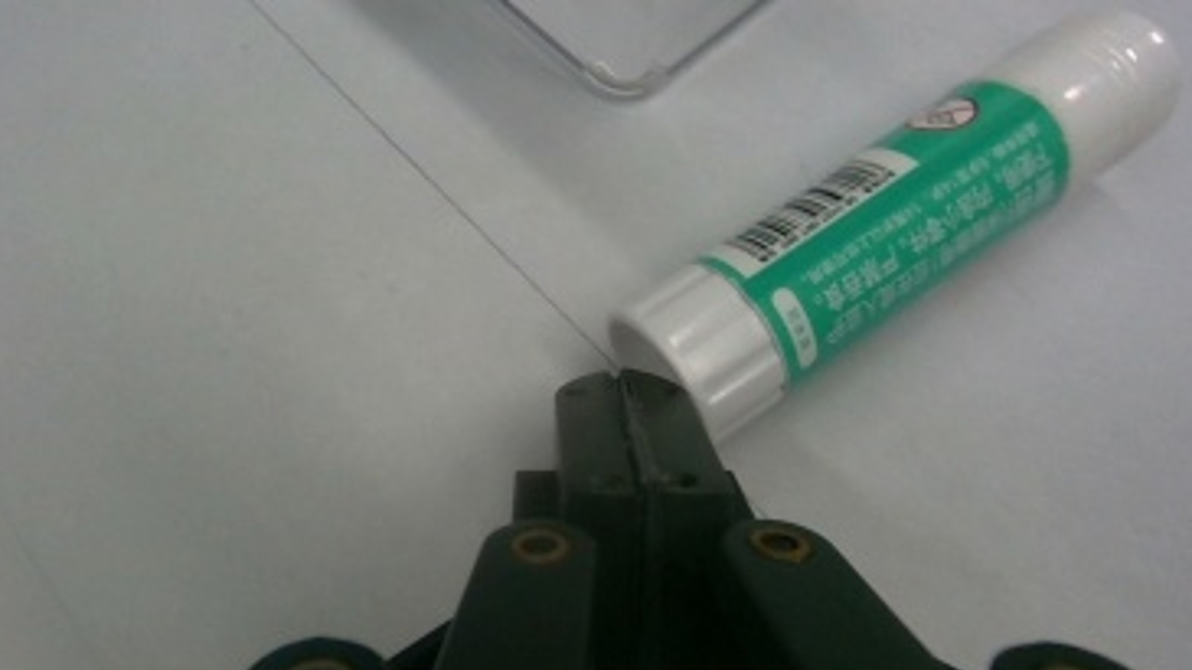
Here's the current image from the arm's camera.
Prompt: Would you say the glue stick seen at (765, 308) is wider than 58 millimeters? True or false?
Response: false

